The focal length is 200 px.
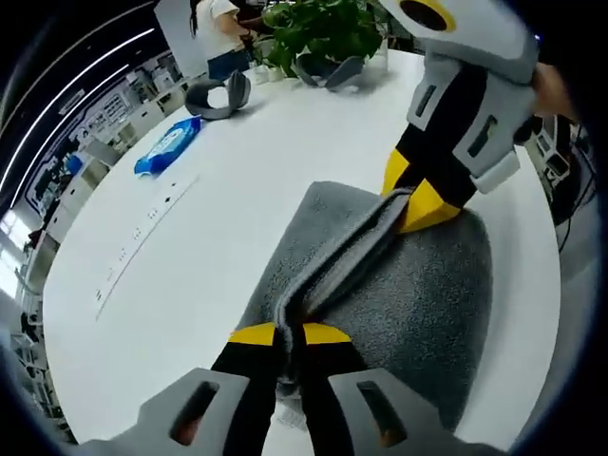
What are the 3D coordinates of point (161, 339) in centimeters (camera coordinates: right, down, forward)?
(-13.3, 10.8, 14.6)

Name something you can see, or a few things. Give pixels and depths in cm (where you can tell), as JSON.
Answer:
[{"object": "packet", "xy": [166, 145], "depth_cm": 33.7}, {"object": "plant", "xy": [318, 28]}, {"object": "towel", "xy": [418, 285], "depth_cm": 10.9}, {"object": "table", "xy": [238, 180], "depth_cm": 24.6}]

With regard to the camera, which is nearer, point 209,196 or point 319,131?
point 209,196

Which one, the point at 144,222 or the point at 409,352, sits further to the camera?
the point at 144,222

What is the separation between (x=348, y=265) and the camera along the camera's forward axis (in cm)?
10.7

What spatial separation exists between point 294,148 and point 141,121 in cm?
248.0

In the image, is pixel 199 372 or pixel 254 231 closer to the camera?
pixel 199 372

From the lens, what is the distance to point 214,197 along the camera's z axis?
23.9 centimetres

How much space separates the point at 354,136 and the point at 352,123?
1.72 inches

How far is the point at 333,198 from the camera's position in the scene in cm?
16.6

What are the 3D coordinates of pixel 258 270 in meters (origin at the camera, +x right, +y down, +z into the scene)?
(-0.032, 0.034, 0.171)

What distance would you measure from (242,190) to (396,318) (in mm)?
207

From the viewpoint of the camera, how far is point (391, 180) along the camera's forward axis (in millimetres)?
130

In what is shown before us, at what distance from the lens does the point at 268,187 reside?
0.743 ft

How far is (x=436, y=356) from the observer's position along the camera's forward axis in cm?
8.1

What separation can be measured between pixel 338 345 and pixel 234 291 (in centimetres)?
11.4

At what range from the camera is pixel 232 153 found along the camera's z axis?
28.9cm

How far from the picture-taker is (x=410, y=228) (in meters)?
0.117
